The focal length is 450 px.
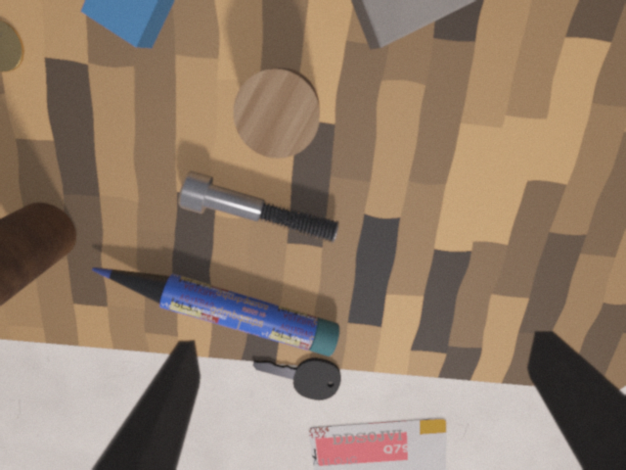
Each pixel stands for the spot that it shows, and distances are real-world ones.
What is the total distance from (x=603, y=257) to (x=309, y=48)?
0.185 meters

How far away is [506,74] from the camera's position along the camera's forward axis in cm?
20.3

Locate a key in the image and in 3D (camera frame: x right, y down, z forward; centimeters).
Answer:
[307,376], at (-0.3, 8.3, 26.2)

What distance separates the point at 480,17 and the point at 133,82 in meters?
0.158

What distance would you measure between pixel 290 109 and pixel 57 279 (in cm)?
16.4

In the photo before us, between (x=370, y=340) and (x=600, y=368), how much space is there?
0.448 ft

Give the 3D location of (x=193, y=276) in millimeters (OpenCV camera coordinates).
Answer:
(-65, 23, 243)

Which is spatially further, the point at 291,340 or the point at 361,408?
the point at 361,408

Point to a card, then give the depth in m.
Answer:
(380, 446), 0.285 m

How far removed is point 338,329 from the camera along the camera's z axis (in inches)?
9.44

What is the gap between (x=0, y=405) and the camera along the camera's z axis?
0.911ft

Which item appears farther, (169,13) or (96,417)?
(96,417)

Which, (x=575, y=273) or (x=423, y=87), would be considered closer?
(x=423, y=87)

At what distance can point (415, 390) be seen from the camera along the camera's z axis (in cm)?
27.0

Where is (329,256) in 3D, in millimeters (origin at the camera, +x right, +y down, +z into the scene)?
(9, 11, 237)

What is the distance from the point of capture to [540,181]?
22.1 centimetres

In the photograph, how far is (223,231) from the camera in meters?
0.233

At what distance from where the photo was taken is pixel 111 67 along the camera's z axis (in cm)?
20.4

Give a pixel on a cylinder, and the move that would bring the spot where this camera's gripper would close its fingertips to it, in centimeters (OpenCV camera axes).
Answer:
(277, 113), offset (-2.6, -7.6, 7.5)

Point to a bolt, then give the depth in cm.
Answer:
(250, 208), 21.2 cm

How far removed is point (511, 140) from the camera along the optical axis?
21.4 centimetres

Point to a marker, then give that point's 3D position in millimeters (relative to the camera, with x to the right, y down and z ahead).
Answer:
(231, 309), at (-42, 38, 230)
